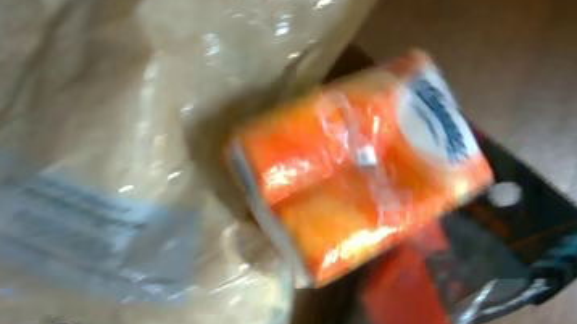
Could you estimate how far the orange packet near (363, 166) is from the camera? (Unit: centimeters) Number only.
15.3
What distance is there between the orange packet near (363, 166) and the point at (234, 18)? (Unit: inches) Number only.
2.4
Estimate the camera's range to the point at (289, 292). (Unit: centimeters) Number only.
17.8
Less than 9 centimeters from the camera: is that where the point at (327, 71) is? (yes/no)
No.
